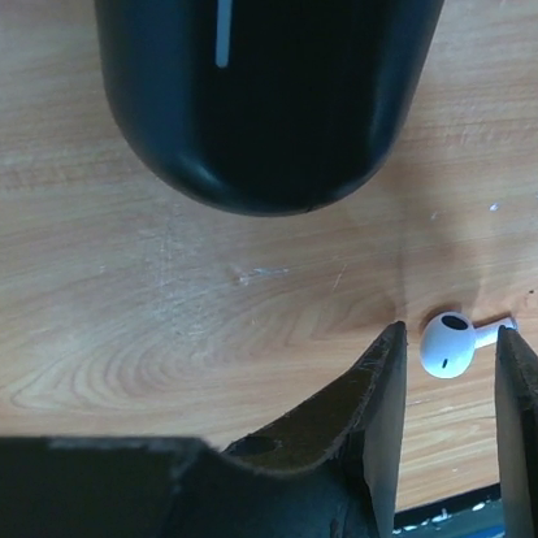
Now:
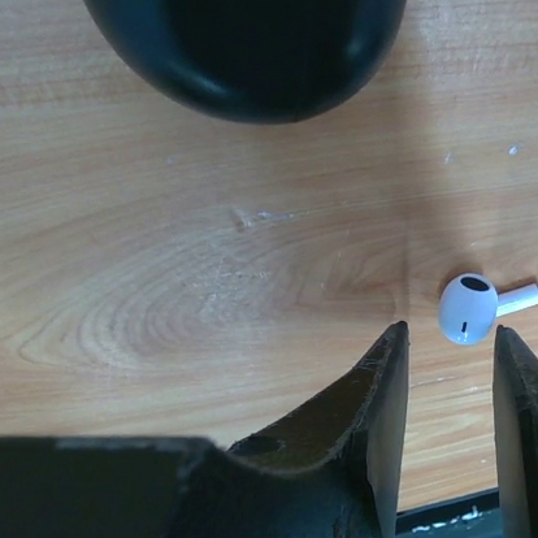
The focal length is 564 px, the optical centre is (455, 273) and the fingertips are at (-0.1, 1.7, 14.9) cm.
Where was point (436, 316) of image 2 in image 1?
[417, 350]
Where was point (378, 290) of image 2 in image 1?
[363, 330]
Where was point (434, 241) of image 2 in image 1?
[417, 285]
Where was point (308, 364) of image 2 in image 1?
[294, 395]
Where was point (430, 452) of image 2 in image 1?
[406, 465]
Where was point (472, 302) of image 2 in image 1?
[451, 338]
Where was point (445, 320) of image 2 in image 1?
[425, 354]
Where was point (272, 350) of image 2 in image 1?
[260, 385]
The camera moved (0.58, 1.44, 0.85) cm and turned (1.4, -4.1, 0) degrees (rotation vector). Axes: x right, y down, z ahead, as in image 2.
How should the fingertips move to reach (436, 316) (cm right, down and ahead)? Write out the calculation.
In image 1: (417, 350)
Lens distortion: small
Without the rotation = (417, 350) rotated by (-1.4, 4.1, 0) degrees = (457, 364)
Parallax in y = 364 − 316 = 48 px
Pixels from centre = 364 − 273 = 91 px
Depth = (focal length × move down − pixels from centre × move ahead) ÷ parallax = (564 × 1.44 − 91 × 0.85) ÷ 48 = (812.16 − 77.35) ÷ 48 = 734.81 ÷ 48 = 15.3 cm
Right of the camera = (x − centre x) × depth ÷ focal length = (436 − 455) × 15.3 ÷ 564 = -0.5 cm
Down from the camera = (y − centre y) × depth ÷ focal length = (316 − 273) × 15.3 ÷ 564 = 1.2 cm
Offset = (right, down, depth) − fingertips = (-0.5, 1.2, 15.3) − (-0.1, 1.7, 14.9) = (-0.4, -0.5, 0.4) cm
Between the fingers? maybe
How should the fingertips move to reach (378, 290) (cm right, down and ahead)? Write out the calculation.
In image 1: (363, 330)
Lens distortion: small
Without the rotation = (363, 330) rotated by (-1.4, 4.1, 0) degrees = (404, 343)
Parallax in y = 343 − 290 = 53 px
Pixels from centre = 343 − 273 = 70 px
Depth = (focal length × move down − pixels from centre × move ahead) ÷ parallax = (564 × 1.44 − 70 × 0.85) ÷ 53 = (812.16 − 59.5) ÷ 53 = 752.66 ÷ 53 = 14.2 cm
Right of the camera = (x − centre x) × depth ÷ focal length = (378 − 455) × 14.2 ÷ 564 = -1.9 cm
Down from the camera = (y − centre y) × depth ÷ focal length = (290 − 273) × 14.2 ÷ 564 = 0.4 cm
Offset = (right, down, depth) − fingertips = (-1.9, 0.4, 14.2) − (-0.1, 1.7, 14.9) = (-1.8, -1.3, -0.7) cm
Between the fingers? maybe
